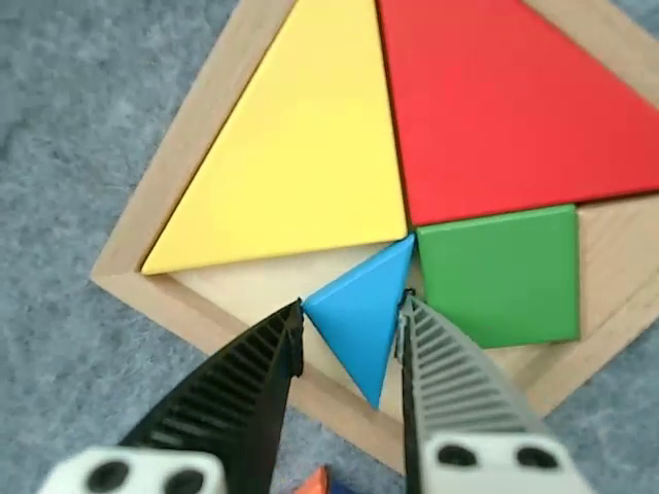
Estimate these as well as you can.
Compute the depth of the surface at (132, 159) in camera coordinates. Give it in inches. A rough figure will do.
Roughly 5 in.

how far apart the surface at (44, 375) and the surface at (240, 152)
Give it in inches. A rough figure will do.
Roughly 4 in.

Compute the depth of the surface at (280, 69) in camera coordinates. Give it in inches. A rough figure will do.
Roughly 4 in.

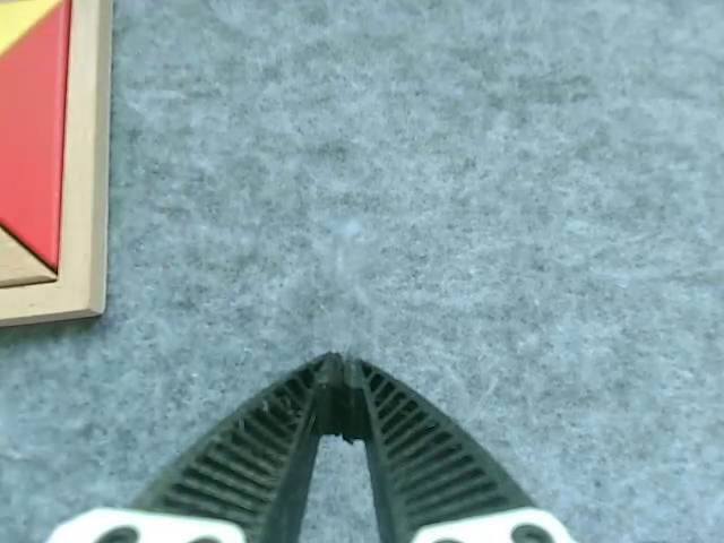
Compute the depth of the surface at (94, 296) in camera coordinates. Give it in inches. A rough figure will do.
Roughly 6 in.

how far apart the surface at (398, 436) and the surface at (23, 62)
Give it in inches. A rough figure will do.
Roughly 7 in.

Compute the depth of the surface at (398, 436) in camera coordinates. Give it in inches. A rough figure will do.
Roughly 4 in.

